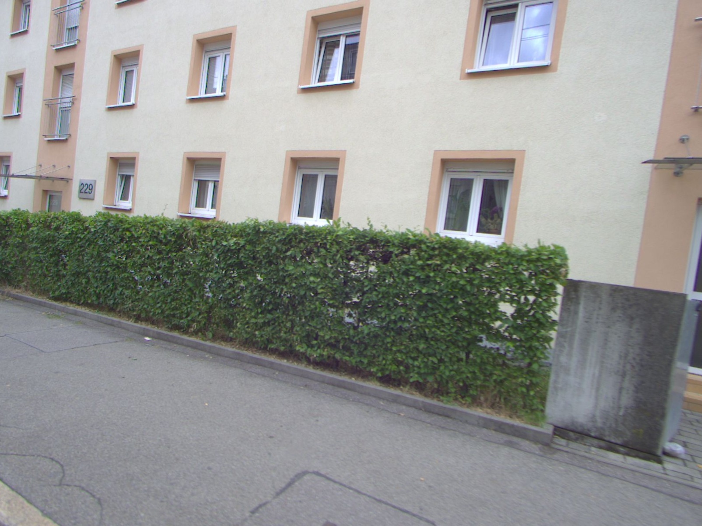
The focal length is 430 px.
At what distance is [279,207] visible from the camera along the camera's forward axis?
857 cm

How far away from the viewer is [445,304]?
4.17 meters

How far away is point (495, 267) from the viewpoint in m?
4.11

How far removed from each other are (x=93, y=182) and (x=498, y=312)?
11.6 meters

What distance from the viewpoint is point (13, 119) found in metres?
13.9

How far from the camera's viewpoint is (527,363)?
3.85 meters

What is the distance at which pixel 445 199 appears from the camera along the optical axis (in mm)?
7281

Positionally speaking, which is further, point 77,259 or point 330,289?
point 77,259

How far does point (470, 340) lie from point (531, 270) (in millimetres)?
831

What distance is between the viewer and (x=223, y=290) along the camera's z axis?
5511mm

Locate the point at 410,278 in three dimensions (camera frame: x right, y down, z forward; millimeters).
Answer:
(585, 149, 4359)

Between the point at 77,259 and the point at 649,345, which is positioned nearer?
the point at 649,345

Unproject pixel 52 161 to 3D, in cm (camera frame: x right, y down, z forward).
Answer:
(-896, -292, 1268)

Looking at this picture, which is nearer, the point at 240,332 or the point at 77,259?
the point at 240,332

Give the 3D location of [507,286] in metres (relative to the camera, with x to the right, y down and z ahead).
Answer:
(1.39, 0.20, 3.93)

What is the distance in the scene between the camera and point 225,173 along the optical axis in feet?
30.4

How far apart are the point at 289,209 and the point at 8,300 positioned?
558cm

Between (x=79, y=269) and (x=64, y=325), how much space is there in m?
1.07

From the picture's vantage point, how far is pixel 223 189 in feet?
30.5

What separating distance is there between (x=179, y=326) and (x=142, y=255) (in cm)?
125

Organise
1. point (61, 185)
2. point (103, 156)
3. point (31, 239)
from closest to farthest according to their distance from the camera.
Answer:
point (31, 239)
point (103, 156)
point (61, 185)

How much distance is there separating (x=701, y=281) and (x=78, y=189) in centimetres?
1385

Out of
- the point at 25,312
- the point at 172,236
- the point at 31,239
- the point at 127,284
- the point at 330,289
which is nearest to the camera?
the point at 330,289
